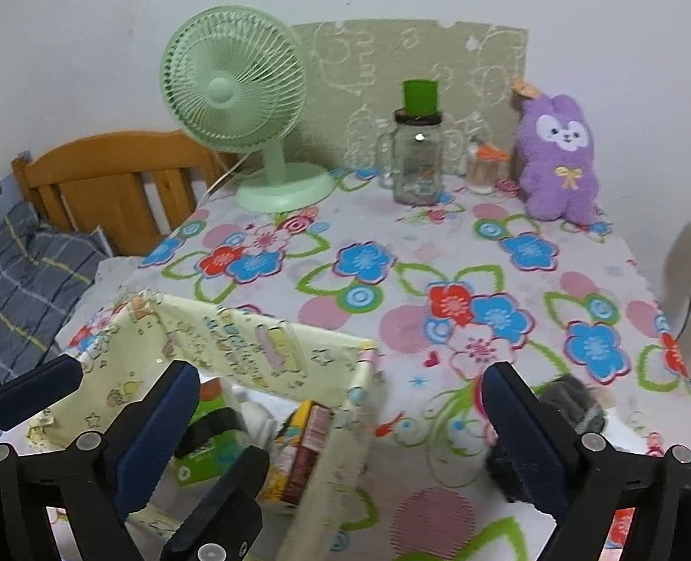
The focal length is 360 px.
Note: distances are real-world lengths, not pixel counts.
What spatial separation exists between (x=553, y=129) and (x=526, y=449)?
0.53 m

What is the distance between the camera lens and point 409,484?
226mm

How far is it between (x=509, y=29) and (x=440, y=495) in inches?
24.92

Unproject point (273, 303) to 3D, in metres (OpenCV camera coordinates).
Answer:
(-0.078, 0.025, 0.388)

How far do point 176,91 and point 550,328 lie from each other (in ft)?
1.79

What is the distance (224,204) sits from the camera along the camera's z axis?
23.20 inches

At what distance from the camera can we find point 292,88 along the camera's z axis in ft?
1.33

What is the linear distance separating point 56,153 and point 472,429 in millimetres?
1175

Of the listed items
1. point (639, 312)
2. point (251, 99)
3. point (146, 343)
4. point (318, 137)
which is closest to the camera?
point (146, 343)

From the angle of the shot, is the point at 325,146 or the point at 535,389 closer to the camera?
the point at 535,389

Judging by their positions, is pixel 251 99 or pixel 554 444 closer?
pixel 554 444

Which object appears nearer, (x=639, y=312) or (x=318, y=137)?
(x=639, y=312)

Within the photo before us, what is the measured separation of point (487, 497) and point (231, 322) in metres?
0.22

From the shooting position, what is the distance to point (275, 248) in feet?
1.55

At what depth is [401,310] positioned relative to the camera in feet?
1.20

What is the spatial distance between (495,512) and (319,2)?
2.324 ft

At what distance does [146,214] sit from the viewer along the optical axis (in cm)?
83.4

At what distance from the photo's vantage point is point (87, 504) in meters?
0.05

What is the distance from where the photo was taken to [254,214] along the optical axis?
552 mm

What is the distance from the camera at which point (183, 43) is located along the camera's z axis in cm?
36.1

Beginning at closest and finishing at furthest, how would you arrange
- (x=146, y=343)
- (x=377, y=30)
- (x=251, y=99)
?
(x=146, y=343), (x=251, y=99), (x=377, y=30)

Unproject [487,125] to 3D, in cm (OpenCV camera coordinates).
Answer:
(25.1, -26.8, 55.7)

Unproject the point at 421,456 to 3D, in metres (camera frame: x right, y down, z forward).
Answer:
(0.057, 0.131, 0.243)
